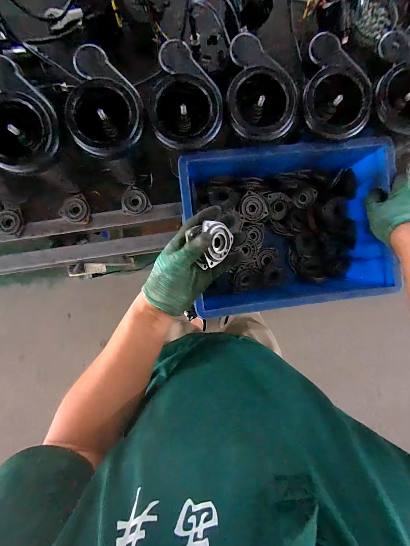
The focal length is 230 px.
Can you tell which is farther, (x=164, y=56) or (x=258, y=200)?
(x=258, y=200)

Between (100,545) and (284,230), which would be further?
(284,230)

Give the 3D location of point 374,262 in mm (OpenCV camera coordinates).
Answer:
(343, -22, 472)

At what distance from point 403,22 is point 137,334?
0.914 metres

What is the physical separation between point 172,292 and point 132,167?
343 millimetres

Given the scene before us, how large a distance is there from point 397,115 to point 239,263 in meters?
0.375

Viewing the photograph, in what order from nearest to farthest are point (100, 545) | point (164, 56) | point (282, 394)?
point (100, 545), point (282, 394), point (164, 56)

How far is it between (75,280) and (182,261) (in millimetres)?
1251

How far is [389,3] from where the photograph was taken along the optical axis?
0.530 metres

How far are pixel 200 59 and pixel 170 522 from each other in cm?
68.9

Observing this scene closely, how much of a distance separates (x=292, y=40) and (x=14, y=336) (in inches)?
71.03

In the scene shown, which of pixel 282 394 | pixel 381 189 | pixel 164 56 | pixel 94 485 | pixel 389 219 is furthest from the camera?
pixel 381 189

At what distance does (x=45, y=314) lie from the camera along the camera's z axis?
137.6cm

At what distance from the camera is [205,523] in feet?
0.514

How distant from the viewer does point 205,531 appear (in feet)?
0.503

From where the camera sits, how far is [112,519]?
171mm

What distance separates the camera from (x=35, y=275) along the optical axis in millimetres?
1280

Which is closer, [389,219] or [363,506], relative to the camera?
[363,506]

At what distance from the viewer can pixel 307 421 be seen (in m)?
0.243

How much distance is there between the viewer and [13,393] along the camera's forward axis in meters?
1.470

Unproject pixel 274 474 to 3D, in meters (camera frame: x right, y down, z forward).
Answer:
(0.054, 0.158, 0.183)

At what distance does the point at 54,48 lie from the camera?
499 millimetres

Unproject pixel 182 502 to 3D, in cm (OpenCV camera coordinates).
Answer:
(-1.6, 17.0, 17.3)
